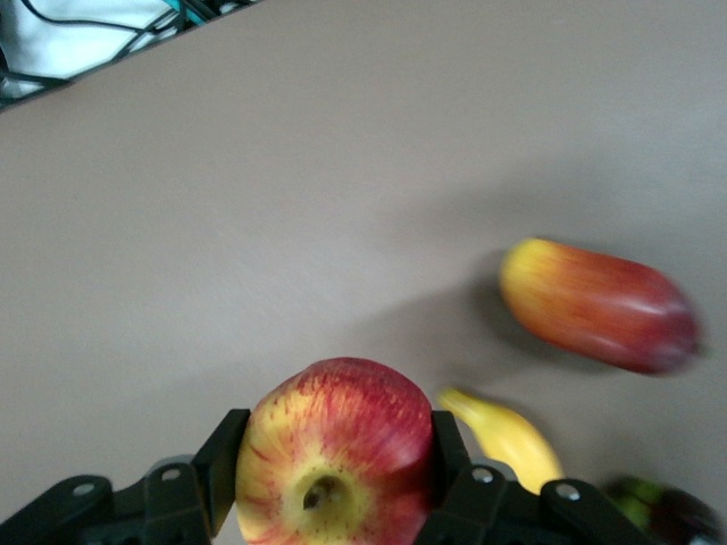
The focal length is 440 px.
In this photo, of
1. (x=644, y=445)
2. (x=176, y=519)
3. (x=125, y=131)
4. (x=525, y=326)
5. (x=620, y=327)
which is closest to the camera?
(x=176, y=519)

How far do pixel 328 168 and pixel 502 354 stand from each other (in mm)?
179

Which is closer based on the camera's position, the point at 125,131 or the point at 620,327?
the point at 620,327

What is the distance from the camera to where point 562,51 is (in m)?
0.291

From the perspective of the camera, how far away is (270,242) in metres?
0.320

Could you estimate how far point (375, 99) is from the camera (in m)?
0.306

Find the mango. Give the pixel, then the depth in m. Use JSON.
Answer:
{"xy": [596, 304], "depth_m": 0.244}

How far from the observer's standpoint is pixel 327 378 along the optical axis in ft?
0.445

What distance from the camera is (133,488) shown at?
0.377ft

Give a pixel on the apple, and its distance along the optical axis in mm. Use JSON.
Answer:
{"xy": [335, 449], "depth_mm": 124}

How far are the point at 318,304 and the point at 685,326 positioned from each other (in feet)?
0.742

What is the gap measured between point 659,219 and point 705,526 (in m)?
0.186

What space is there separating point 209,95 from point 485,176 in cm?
20.7

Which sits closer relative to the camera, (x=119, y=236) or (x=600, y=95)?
(x=600, y=95)

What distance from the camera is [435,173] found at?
30.4cm

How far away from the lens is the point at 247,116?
31.8cm

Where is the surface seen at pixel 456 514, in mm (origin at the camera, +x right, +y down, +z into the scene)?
(18, 49, 90)

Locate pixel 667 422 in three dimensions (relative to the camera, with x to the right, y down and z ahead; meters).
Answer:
(0.204, 0.099, 0.296)

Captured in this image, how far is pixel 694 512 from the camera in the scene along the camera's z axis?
26.0 centimetres
